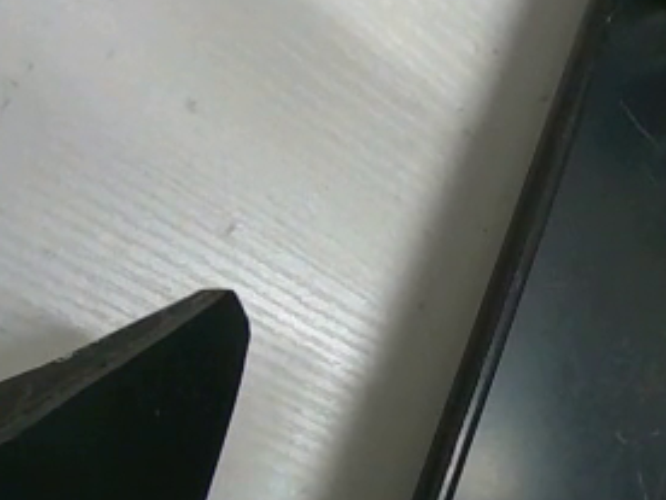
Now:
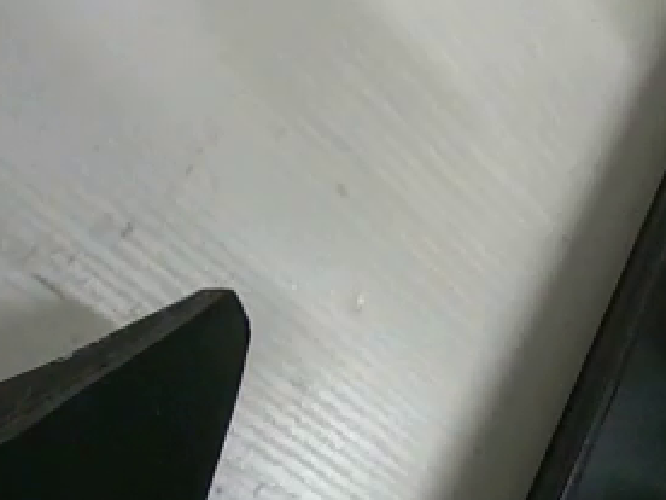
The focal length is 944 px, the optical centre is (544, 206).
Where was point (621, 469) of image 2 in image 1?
[566, 366]
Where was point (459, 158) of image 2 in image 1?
[330, 60]
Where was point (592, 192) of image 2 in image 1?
[495, 80]
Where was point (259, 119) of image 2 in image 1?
[81, 42]
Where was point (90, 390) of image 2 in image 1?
on the gripper
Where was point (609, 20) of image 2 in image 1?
out of view
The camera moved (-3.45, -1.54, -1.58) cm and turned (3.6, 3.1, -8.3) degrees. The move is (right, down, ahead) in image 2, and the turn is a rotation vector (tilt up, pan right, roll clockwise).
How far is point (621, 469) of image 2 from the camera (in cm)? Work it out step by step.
Same point in image 1: (566, 366)
Lens distortion: small
With the camera's turn undone = (566, 366) rotated by (-3.6, -3.1, 8.3) degrees = (487, 426)
Disparity in x = 487 − 621 = -134 px
Pixels from centre = 487 − 544 = -57 px
Depth = (focal length × move right − pixels from centre × move ahead) ÷ disparity = (944 × (-3.45) − (-57) × (-1.58)) ÷ (-134) = (-3256.8 − 90.06) ÷ (-134) = -3346.86 ÷ (-134) = 25.0 cm
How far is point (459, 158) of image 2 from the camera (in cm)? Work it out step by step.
Same point in image 1: (330, 60)
Lens distortion: small
With the camera's turn undone = (330, 60) rotated by (-3.6, -3.1, 8.3) degrees = (297, 85)
Disparity in x = 297 − 459 = -162 px
Pixels from centre = 297 − 544 = -247 px
Depth = (focal length × move right − pixels from centre × move ahead) ÷ disparity = (944 × (-3.45) − (-247) × (-1.58)) ÷ (-162) = (-3256.8 − 390.26) ÷ (-162) = -3647.06 ÷ (-162) = 22.5 cm
